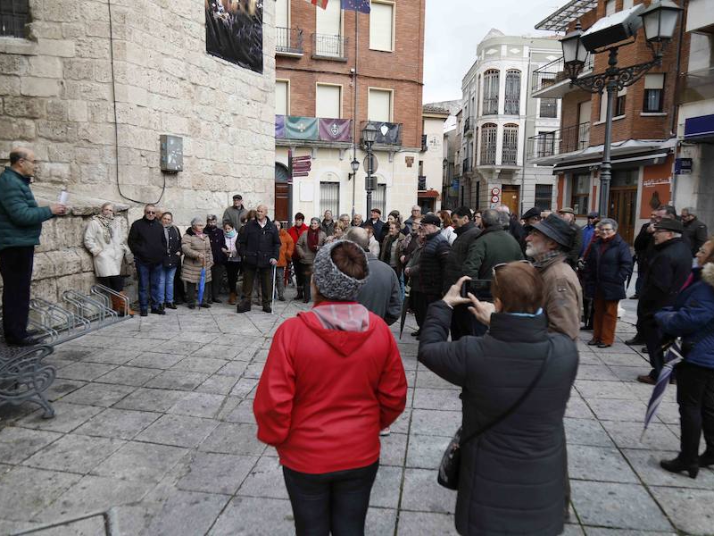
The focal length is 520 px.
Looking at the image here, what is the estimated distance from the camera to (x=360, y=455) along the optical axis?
2.02 m

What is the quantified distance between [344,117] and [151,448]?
73.8 ft

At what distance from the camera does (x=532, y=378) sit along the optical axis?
1.89 meters

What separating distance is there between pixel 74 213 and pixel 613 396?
6908 millimetres

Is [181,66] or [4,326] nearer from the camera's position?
[4,326]

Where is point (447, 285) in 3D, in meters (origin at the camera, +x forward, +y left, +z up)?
(5.80, -1.00, -0.19)

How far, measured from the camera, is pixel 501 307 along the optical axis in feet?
6.49

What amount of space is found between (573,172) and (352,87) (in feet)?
35.2

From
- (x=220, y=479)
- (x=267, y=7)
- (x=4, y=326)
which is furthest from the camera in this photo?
(x=267, y=7)

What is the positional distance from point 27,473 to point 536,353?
3.29 meters

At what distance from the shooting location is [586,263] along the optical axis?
285 inches

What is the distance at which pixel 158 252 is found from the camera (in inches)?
318

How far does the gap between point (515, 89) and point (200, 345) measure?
113 ft

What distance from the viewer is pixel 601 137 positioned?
67.6ft

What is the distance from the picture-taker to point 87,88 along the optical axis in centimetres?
764

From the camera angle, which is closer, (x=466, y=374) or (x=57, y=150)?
(x=466, y=374)

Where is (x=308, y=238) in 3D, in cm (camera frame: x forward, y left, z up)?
(1021, 95, 57)

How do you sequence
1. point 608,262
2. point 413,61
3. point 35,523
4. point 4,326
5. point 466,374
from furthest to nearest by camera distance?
point 413,61
point 608,262
point 4,326
point 35,523
point 466,374

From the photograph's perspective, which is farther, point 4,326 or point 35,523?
point 4,326

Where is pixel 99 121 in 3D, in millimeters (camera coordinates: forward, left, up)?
(7760, 3856, 2184)

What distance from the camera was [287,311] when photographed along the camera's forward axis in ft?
29.6

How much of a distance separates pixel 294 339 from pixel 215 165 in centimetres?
875

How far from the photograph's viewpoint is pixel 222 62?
996 cm
